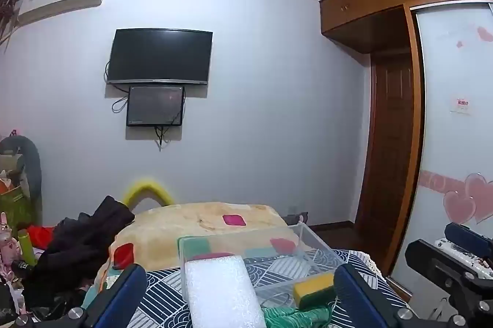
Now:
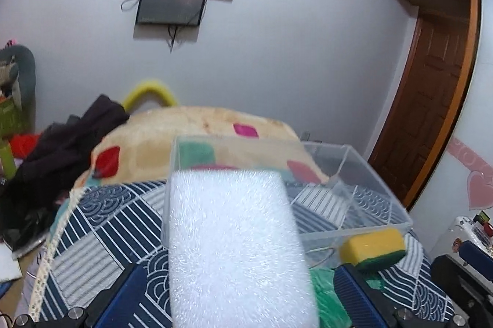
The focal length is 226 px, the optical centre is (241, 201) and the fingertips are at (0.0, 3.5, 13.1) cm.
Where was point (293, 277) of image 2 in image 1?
[250, 304]
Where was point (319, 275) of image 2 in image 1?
[276, 309]
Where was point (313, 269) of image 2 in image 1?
[274, 307]
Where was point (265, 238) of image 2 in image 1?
[234, 288]
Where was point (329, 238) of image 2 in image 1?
[282, 286]
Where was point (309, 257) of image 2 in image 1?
[272, 301]
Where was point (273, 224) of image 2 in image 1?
[238, 282]
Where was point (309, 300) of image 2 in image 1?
[259, 314]
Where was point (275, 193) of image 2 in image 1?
[239, 267]
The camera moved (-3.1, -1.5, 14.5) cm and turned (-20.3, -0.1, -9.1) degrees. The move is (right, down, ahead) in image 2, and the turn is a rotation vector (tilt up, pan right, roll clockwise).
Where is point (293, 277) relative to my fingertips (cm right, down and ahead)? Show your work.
Same point in image 1: (250, 304)
Lens distortion: too large to triangulate
Depth by eye ≈ 12.0 cm
Right of the camera ≈ 3.0 cm
Down from the camera ≈ 4.3 cm
Offset = (right, down, depth) - fingertips = (3.0, 4.3, 12.0) - (0.0, 3.5, 13.1) = (3.0, 0.8, -1.1) cm
Between the fingers? maybe
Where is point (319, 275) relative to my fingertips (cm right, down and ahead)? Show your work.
Same point in image 1: (276, 309)
Lens distortion: large, but it has little effect on this depth
With the camera's turn undone = (276, 309) rotated by (20.3, 0.1, 9.1) degrees = (263, 226)
Shift in x = 263 - 319 = -56 px
Pixels from centre = 263 - 241 = 22 px
Depth = (focal length × move right - pixels from centre × move ahead) / shift = (226 × (-3.1) - 22 × 14.5) / (-56) = (-700.6 - 319) / (-56) = -1019.6 / (-56) = 18.2 cm
Right of the camera ≈ 6.8 cm
Down from the camera ≈ 6.4 cm
Offset = (right, down, depth) - fingertips = (6.8, 6.4, 18.2) - (0.0, 3.5, 13.1) = (6.8, 2.9, 5.1) cm
Between the fingers? no
